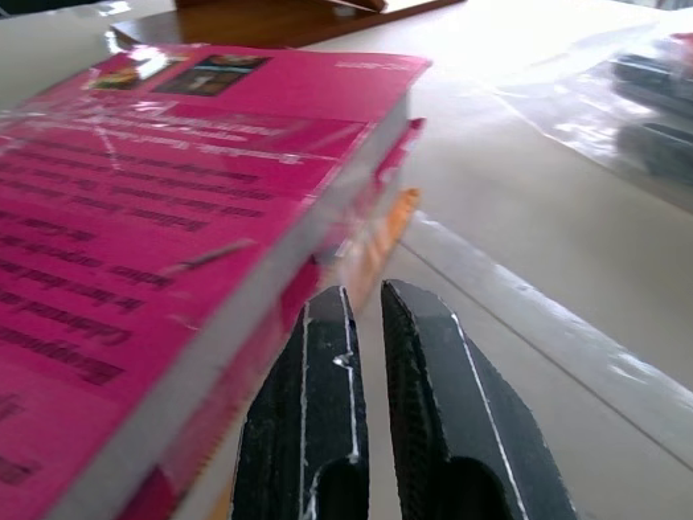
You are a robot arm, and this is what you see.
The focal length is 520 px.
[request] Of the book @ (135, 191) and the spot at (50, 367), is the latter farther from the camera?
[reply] No.
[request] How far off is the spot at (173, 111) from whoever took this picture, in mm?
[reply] 170 mm or so.
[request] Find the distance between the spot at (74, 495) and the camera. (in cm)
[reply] It's 7.7 cm away.
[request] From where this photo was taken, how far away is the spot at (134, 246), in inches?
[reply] That's 4.5 in.
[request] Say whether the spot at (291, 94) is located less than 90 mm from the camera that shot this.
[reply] No.
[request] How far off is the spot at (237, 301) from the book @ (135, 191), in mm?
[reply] That's roughly 50 mm.
